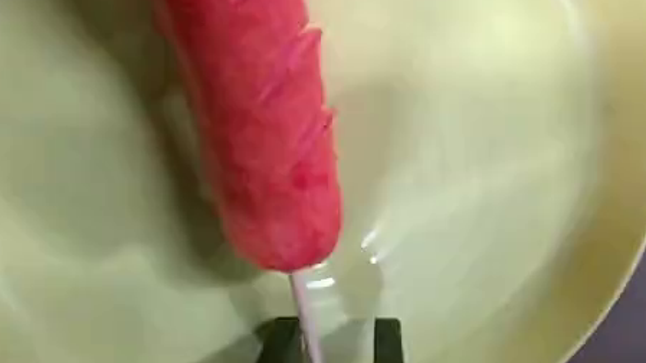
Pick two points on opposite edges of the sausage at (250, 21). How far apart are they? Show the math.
Actual span ≈ 2.4 cm
Opposite edges: (176, 48), (303, 2)
Span in pixels = sqrt((303 - 176)^2 + (48 - 2)^2) = 135 px
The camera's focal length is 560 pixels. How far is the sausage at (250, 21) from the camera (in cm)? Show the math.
Distance from the camera = focal length * actual span / span in pixels = 560 * 2.4 / 135 = 10.0 cm
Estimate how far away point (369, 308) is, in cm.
15.7
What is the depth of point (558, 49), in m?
0.133
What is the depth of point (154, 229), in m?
0.135
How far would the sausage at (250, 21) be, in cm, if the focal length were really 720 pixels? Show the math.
Distance from the camera = focal length * actual span / span in pixels = 720 * 2.4 / 135 = 12.8 cm
